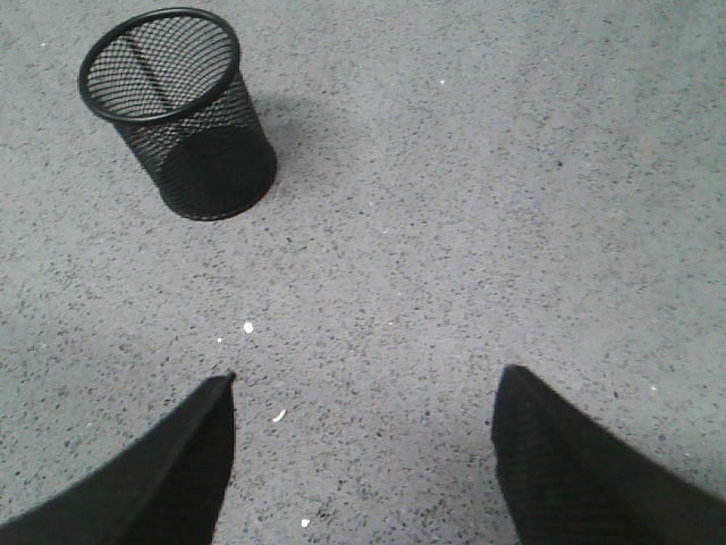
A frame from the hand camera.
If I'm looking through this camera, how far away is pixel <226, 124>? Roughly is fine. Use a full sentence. Relative to the camera, pixel <226, 124> sits at a depth of 313 mm.
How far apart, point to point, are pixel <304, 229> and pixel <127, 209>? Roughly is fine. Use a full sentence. The estimated distance from pixel <127, 209> to pixel <304, 229> is 125 mm.
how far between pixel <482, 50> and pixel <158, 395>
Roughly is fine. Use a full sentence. Pixel <482, 50> and pixel <158, 395> are 329 mm apart.
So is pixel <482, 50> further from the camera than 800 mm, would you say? no
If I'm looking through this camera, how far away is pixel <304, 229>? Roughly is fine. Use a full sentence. Pixel <304, 229> appears at a camera distance of 356 mm.
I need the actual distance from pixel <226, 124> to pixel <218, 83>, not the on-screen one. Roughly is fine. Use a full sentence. The real-world distance between pixel <226, 124> and pixel <218, 83> is approximately 28 mm.
